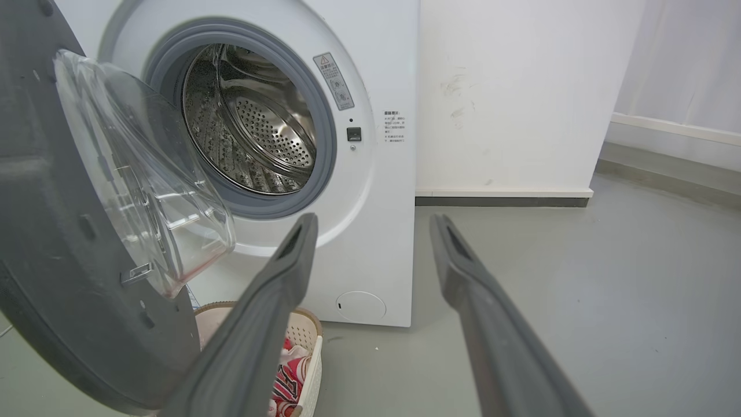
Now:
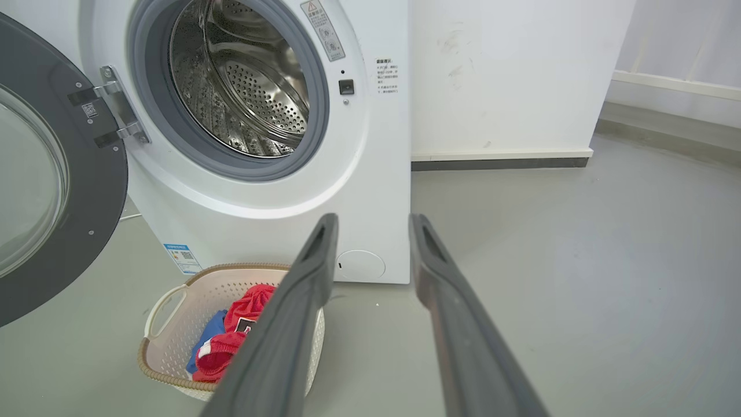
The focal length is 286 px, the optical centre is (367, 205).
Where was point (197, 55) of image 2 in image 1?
[208, 90]
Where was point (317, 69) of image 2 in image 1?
[326, 116]
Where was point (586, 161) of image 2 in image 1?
[586, 201]
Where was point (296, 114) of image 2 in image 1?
[302, 149]
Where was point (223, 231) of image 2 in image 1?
[222, 267]
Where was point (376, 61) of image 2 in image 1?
[384, 113]
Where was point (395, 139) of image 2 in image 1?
[400, 185]
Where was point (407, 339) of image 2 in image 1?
[407, 387]
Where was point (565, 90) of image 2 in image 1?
[565, 133]
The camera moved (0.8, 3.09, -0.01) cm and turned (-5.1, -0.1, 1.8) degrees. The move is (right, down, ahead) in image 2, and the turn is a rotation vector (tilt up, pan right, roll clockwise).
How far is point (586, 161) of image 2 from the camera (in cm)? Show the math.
In image 1: (586, 201)
Lens distortion: small
Corrected for the turn = (586, 201) rotated by (5.1, 0.1, -1.8) degrees = (588, 168)
Disparity in y = 168 - 161 = 7 px, too small to triangulate
Estimated depth ≈ 106.8 cm
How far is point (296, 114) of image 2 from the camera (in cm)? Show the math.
In image 1: (302, 149)
Lens distortion: small
Corrected for the turn = (302, 149) rotated by (5.1, 0.1, -1.8) degrees = (299, 124)
Disparity in y = 124 - 114 = 10 px
Pixels from centre = 124 - 205 = -81 px
Depth = (focal length · move down - pixels from centre · move ahead) / disparity = (286 · 3.09 - (-81) · (-0.01)) / 10 = (883.74 - 0.81) / 10 = 882.93 / 10 = 88.3 cm
